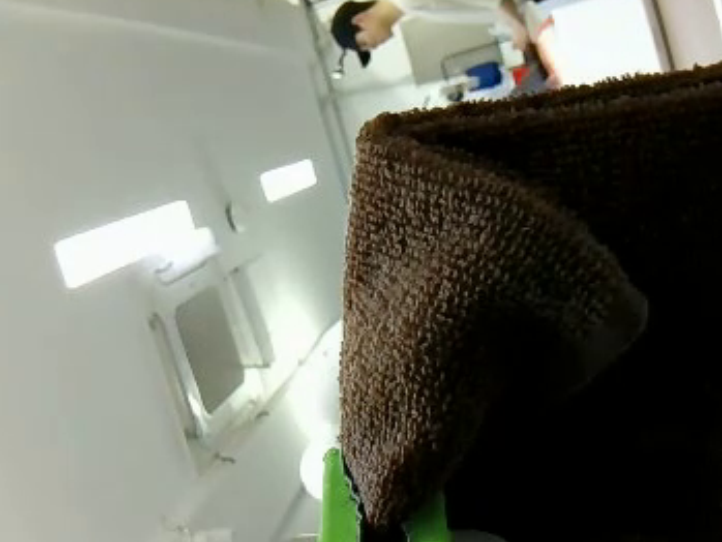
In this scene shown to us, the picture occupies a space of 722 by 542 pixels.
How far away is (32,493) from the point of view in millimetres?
2172

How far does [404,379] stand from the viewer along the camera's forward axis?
0.116 metres

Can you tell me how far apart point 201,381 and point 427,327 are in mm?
3334

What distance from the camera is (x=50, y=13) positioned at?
2.875 m

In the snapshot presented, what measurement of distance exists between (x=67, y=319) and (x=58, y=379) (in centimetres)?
23.3

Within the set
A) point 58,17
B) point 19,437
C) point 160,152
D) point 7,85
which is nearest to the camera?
point 19,437

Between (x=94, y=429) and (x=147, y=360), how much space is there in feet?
1.603

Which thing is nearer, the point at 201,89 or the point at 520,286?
the point at 520,286

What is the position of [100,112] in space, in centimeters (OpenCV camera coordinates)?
(-112.9, -68.5, 309.1)

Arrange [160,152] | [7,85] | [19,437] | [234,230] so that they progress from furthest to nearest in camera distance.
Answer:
[234,230], [160,152], [7,85], [19,437]

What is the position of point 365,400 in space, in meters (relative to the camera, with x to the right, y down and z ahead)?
(0.001, 0.021, 0.121)

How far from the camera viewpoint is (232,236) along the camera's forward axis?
13.138 feet

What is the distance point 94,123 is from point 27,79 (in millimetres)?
423

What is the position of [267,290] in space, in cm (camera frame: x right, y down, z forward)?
(-52.5, 11.1, 423.4)

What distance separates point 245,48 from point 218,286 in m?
1.980

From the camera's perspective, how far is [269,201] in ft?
15.180

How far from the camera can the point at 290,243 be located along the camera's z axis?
15.539ft

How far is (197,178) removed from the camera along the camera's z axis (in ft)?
12.504

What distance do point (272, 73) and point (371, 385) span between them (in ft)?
17.666

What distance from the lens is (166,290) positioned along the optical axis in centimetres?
326.3

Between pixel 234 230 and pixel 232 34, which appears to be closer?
pixel 234 230

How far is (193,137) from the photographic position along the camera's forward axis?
12.684 feet
